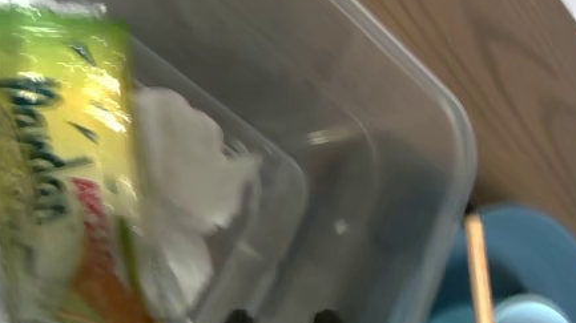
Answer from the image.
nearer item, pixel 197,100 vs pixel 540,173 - Pixel 197,100.
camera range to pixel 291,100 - 9 in.
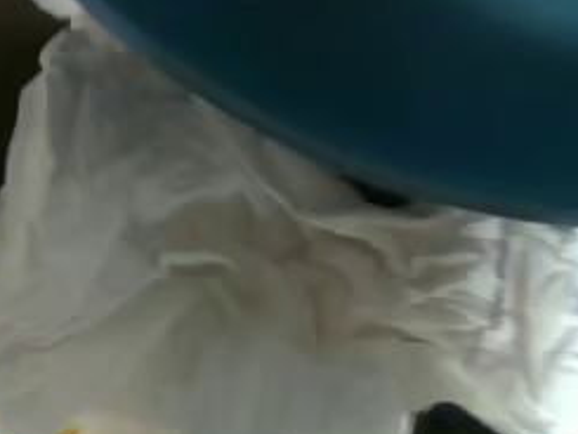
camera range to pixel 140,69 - 4 in.
